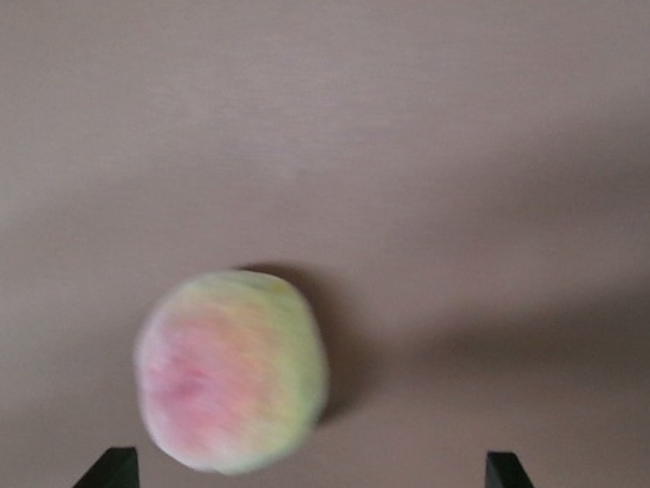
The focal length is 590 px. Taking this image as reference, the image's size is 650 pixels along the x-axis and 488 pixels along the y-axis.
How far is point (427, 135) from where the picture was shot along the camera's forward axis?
239 mm

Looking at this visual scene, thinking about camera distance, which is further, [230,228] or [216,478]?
[216,478]

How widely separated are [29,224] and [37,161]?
0.032 metres

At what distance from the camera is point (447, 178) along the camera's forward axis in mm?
240

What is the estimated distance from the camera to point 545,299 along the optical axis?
236mm

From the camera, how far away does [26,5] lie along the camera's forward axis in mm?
279

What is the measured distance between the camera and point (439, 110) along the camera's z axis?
23.6cm

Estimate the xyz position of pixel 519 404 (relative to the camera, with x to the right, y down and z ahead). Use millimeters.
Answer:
(82, 68, 246)

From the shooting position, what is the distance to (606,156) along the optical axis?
22.2cm

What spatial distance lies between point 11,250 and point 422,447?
22.3 centimetres

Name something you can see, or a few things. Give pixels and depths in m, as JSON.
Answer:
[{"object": "pale peach-like fruit", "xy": [231, 370], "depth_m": 0.212}]

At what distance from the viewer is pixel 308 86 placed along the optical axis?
24.9 centimetres

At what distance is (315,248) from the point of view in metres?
0.260

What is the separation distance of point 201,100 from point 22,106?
9.3 centimetres

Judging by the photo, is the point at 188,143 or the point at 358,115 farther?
the point at 188,143

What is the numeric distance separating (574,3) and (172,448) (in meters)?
0.224

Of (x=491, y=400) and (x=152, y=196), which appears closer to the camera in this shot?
(x=491, y=400)

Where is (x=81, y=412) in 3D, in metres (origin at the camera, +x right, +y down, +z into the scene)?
(-0.125, 0.087, 0.308)
